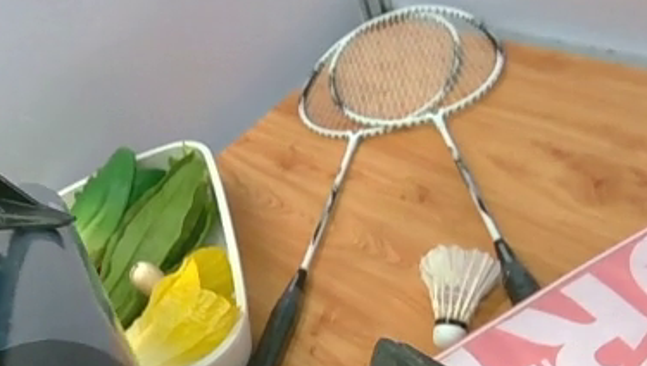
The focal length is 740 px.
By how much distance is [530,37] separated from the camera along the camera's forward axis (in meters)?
0.950

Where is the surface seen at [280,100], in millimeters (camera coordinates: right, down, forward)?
(-65, -114, 1078)

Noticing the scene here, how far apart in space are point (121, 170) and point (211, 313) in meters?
0.275

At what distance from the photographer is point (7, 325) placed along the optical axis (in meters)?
0.245

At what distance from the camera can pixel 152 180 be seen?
83.0cm

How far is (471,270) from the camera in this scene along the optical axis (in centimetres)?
65.5

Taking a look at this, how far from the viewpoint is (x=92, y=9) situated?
850 mm

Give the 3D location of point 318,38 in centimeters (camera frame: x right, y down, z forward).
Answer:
(-1.4, -20.0, 109.2)

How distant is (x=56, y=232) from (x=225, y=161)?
1.915 ft

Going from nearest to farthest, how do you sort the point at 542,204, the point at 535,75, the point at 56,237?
the point at 56,237 → the point at 542,204 → the point at 535,75

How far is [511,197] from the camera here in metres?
0.765

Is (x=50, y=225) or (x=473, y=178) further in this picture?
(x=473, y=178)

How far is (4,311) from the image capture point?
0.857 feet

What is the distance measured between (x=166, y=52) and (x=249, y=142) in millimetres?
155

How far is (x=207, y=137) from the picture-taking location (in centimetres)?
101.7

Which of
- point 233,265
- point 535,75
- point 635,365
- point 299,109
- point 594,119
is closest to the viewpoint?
point 635,365

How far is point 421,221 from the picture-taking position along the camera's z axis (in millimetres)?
774

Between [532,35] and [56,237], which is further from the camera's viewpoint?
[532,35]

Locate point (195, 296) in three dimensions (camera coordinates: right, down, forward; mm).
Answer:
(-108, 96, 618)

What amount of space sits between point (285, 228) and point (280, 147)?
0.147 m

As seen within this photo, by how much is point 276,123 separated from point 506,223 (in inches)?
13.83

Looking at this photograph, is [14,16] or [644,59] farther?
[644,59]

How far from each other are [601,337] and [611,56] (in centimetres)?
39.3
